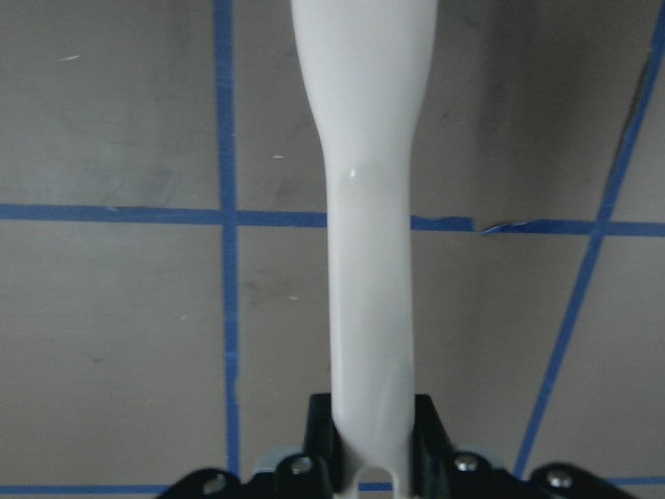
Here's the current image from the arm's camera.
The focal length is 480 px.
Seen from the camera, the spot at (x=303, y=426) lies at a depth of 37.2 cm.
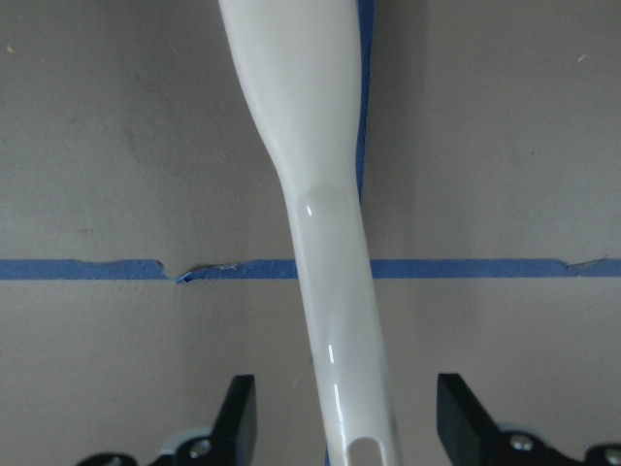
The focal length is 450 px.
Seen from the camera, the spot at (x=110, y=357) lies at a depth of 21.9 cm.
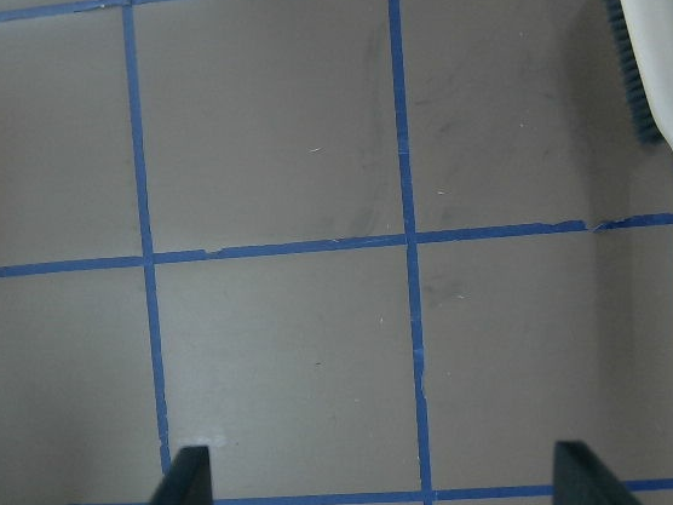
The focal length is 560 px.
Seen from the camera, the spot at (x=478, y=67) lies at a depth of 49.3 cm.
